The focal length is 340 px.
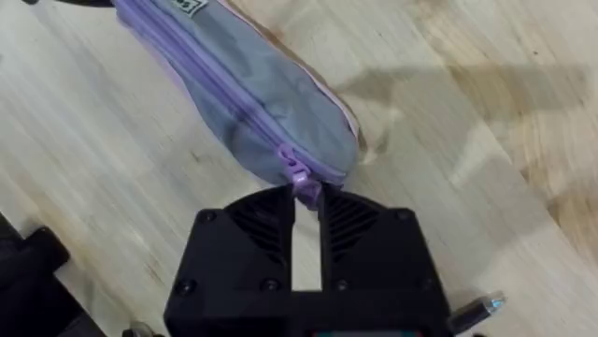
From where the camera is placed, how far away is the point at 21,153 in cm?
35.3

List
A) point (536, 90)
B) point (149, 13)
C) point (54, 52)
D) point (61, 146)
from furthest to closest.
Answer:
point (61, 146) → point (54, 52) → point (536, 90) → point (149, 13)

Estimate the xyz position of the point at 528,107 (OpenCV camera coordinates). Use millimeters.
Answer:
(162, -40, 245)

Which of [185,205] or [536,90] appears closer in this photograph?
[536,90]

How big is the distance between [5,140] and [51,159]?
57 millimetres

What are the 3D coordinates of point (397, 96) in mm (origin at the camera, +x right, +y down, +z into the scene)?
(72, -51, 262)

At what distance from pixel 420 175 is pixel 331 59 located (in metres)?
0.12

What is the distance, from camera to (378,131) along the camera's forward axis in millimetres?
271

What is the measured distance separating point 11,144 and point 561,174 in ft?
1.65

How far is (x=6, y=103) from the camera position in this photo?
1.120ft

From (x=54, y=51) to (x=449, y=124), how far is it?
352 millimetres

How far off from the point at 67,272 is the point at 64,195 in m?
0.10

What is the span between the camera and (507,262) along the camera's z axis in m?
0.28

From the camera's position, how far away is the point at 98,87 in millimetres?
315

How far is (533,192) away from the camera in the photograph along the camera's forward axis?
0.849 ft

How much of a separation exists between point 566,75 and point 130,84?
1.132 feet

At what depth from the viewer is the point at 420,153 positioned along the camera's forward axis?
269mm

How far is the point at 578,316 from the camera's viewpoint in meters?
0.28

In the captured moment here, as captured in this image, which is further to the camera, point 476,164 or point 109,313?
point 109,313

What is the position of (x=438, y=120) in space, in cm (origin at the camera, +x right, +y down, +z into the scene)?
(10.3, -3.3, 26.0)

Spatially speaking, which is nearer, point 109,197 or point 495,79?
point 495,79

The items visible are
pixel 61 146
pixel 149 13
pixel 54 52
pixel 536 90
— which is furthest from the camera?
pixel 61 146

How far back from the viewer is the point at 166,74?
0.976ft
